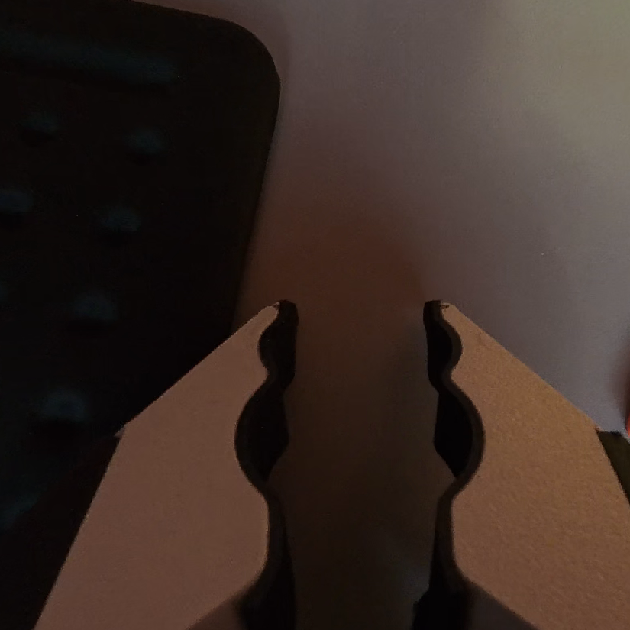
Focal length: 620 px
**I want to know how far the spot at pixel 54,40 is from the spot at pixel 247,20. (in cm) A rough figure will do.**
6

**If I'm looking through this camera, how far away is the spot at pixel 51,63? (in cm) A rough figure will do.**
16

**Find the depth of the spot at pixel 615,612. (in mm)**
63

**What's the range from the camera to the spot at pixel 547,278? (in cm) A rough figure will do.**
16

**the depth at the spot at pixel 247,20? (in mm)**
193

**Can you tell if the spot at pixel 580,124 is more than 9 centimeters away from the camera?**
yes

